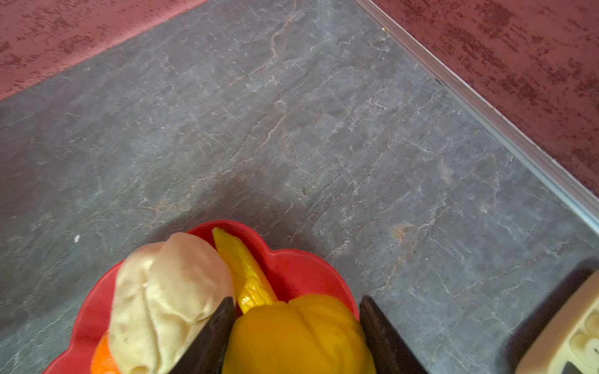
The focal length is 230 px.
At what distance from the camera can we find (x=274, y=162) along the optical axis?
261mm

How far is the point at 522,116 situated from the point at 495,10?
0.12 metres

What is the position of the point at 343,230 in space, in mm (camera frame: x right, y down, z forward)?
(43, 40, 228)

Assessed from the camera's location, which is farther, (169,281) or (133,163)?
(133,163)

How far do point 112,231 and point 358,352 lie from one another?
0.930 feet

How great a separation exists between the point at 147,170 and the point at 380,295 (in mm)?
284

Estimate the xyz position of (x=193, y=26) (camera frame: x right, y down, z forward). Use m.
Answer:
(-0.169, -0.241, 0.358)

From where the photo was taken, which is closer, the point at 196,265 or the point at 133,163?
the point at 196,265

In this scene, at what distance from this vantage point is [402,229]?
224mm

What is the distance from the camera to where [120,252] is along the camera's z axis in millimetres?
242

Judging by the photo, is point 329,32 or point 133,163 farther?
point 329,32

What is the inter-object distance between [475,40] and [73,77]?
57.4 centimetres

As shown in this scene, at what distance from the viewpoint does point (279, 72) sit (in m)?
0.31

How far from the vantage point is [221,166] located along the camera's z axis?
266mm

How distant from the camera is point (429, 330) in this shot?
19.5 cm

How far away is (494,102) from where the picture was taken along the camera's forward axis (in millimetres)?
310

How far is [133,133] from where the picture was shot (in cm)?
29.5
